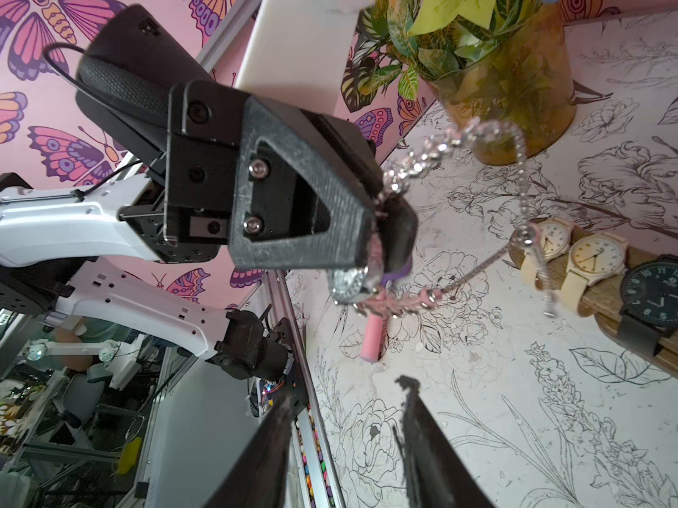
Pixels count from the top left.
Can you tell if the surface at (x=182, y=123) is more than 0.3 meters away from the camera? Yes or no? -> No
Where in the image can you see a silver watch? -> (x=349, y=282)
